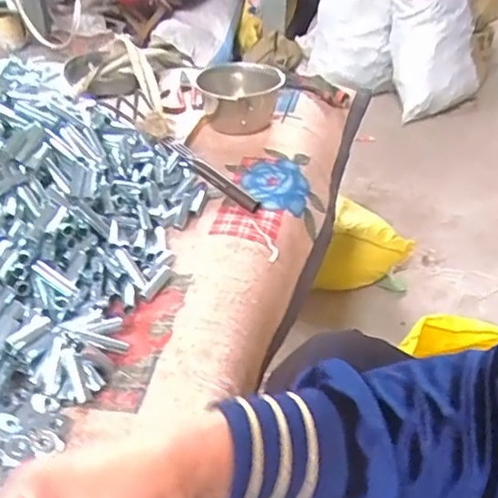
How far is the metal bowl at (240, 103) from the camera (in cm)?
78.8
